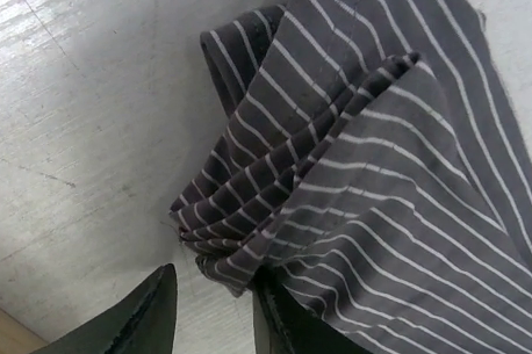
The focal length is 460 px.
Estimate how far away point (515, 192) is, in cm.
16.8
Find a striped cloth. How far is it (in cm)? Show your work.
Location: (366, 174)
Edge pixels: (180, 236), (516, 122)
Apparent size = √((516 − 180)² + (236 − 122)²) = 355 px
Real size ≈ 12.0 cm
Depth = focal length × real size ÷ apparent size = 460 × 12.0 ÷ 355 = 15.5 cm
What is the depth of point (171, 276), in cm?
13.4
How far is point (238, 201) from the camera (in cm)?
14.1
